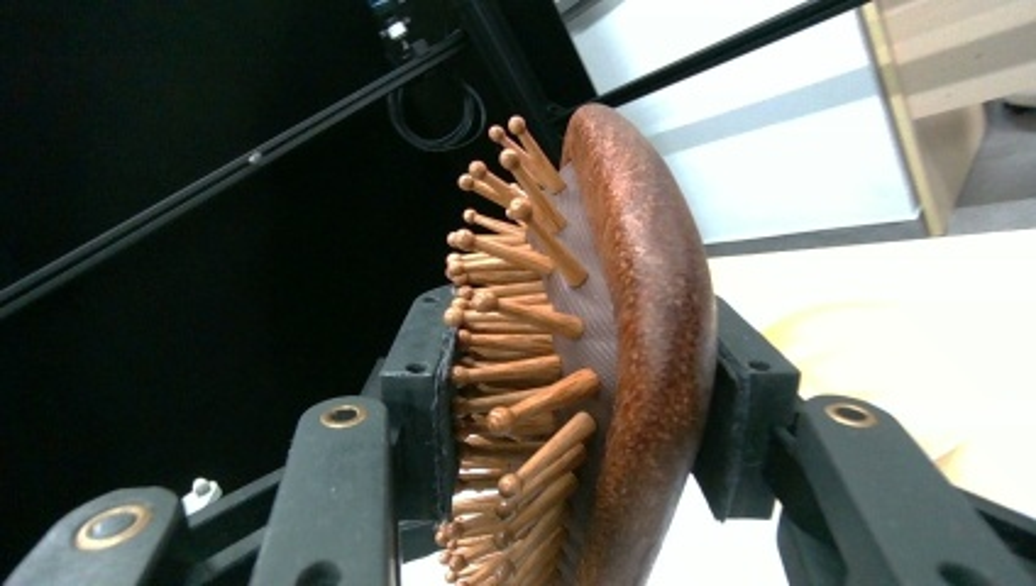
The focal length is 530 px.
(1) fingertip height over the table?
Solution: 21.2 centimeters
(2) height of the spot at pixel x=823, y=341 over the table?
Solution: 0.0 centimeters
